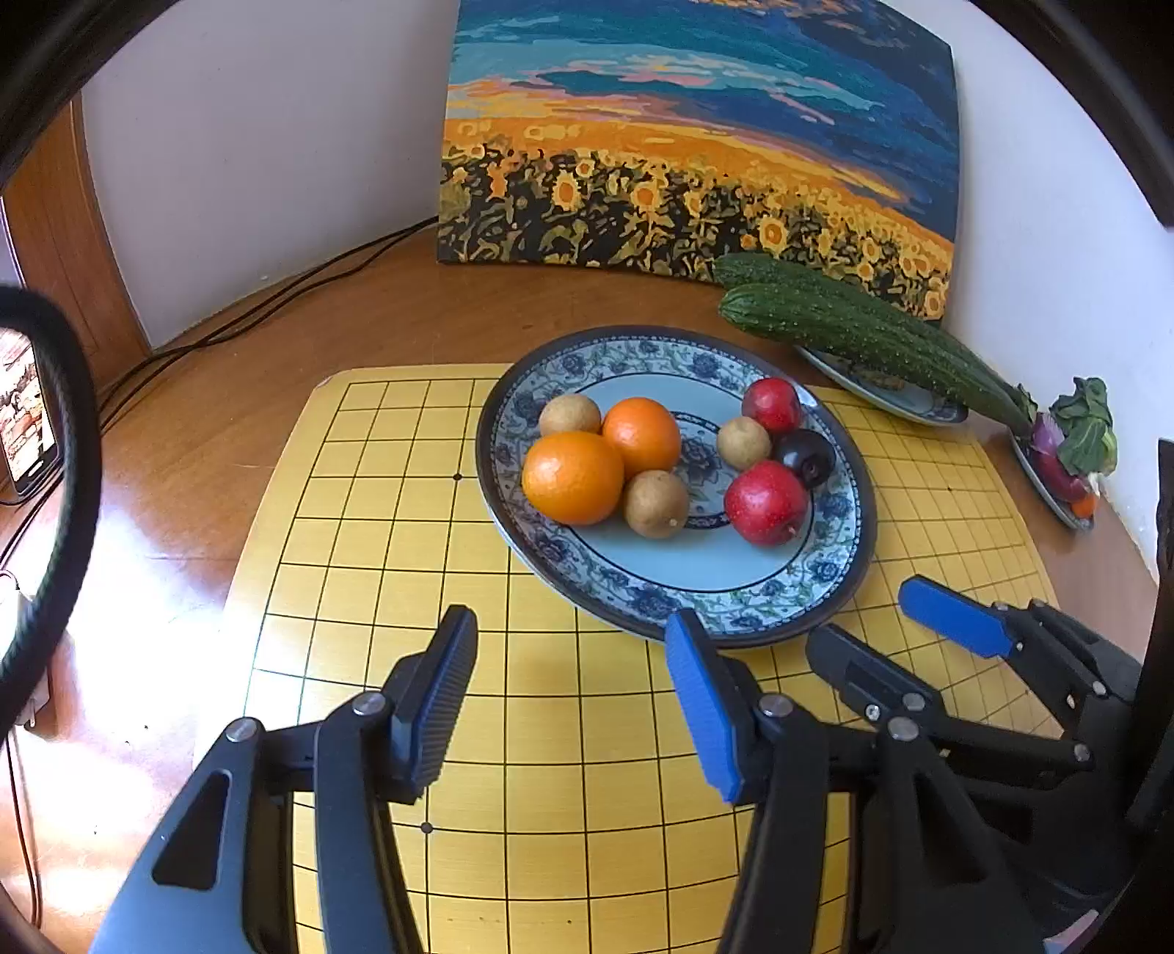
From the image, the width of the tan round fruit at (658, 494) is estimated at 23 millimeters.
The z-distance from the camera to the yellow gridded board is 105 millimeters.
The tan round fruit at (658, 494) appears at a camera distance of 148 millimeters.
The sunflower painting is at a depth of 260 millimeters.
